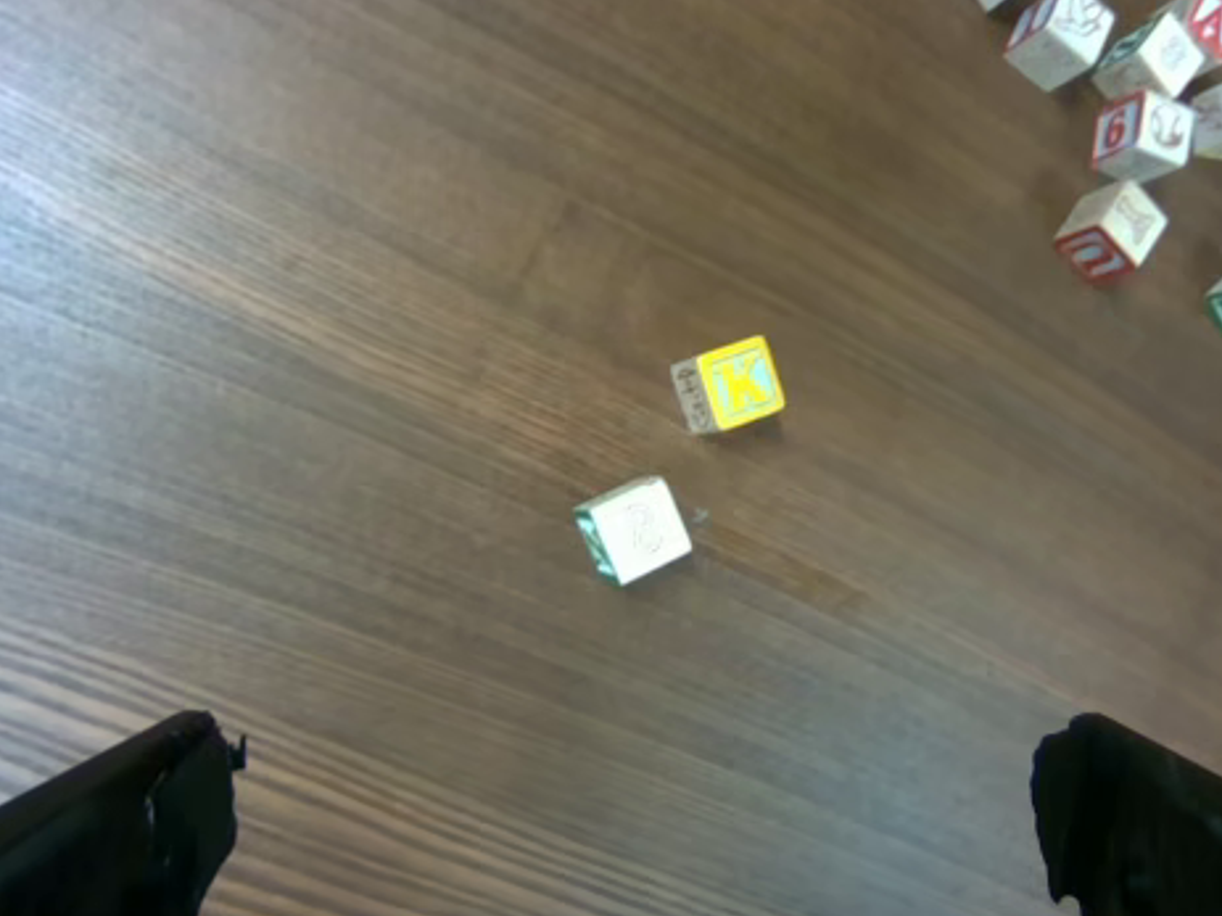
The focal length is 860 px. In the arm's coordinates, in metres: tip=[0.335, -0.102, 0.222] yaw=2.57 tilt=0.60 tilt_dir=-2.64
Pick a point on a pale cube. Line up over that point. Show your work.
Pale cube: at (629, 521)
Spot straight below the gripper: (449, 583)
Offset right in the picture ≈ 0.059 m
Offset up in the picture ≈ 0.024 m
Picture right, in the arm's axes = (cos(yaw), sin(yaw)) = (cos(2.57), sin(2.57)) = (-0.841, 0.541)
Picture up, in the arm's axes = (-sin(yaw), cos(yaw)) = (-0.541, -0.841)
Move = offset right × picture right + offset up × picture up = 0.059 × (-0.841, 0.541) + 0.024 × (-0.541, -0.841) = (-0.063, 0.012) m
Goal = tip + move = (0.335, -0.102) + (-0.063, 0.012) = (0.272, -0.090) m
Length of the move = √((-0.063)² + 0.012²) = 0.064 m
Lined up before the move (within 0.02 m)? 0.064 ≥ 0.02, so no
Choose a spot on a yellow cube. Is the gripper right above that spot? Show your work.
Yellow cube: at (729, 386)
Spot straight below the gripper: (449, 583)
Offset right in the picture ≈ 0.099 m
Offset up in the picture ≈ 0.074 m
Picture right, in the arm's axes = (cos(yaw), sin(yaw)) = (cos(2.57), sin(2.57)) = (-0.841, 0.541)
Picture up, in the arm's axes = (-sin(yaw), cos(yaw)) = (-0.541, -0.841)
Move = offset right × picture right + offset up × picture up = 0.099 × (-0.841, 0.541) + 0.074 × (-0.541, -0.841) = (-0.123, -0.009) m
Goal = tip + move = (0.335, -0.102) + (-0.123, -0.009) = (0.212, -0.111) m
Length of the move = √((-0.123)² + (-0.009)²) = 0.123 m
Lined up (within 0.02 m)? 0.123 ≥ 0.02, so no
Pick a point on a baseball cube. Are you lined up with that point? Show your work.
Baseball cube: at (1109, 233)
Spot straight below the gripper: (449, 583)
Offset right in the picture ≈ 0.281 m
Offset up in the picture ≈ 0.152 m
Picture right, in the arm's axes = (cos(yaw), sin(yaw)) = (cos(2.57), sin(2.57)) = (-0.841, 0.541)
Picture up, in the arm's axes = (-sin(yaw), cos(yaw)) = (-0.541, -0.841)
Move = offset right × picture right + offset up × picture up = 0.281 × (-0.841, 0.541) + 0.152 × (-0.541, -0.841) = (-0.319, 0.024) m
Goal = tip + move = (0.335, -0.102) + (-0.319, 0.024) = (0.016, -0.078) m
Length of the move = √((-0.319)² + 0.024²) = 0.320 m
Lined up (within 0.02 m)? 0.320 ≥ 0.02, so no
